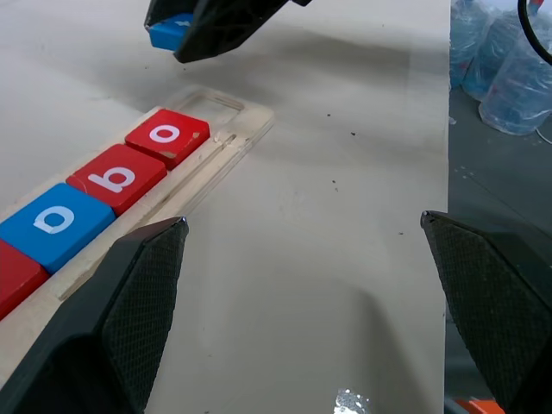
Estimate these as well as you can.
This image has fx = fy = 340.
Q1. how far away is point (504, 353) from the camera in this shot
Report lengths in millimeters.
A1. around 67 mm

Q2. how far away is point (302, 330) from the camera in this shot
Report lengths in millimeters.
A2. around 116 mm

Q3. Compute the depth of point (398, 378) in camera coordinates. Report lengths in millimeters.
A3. around 108 mm

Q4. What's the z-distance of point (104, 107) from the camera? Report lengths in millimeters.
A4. around 197 mm

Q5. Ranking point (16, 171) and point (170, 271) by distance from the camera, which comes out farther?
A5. point (16, 171)

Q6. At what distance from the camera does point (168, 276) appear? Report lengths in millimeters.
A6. around 88 mm

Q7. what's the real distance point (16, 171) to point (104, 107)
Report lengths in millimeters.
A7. around 61 mm

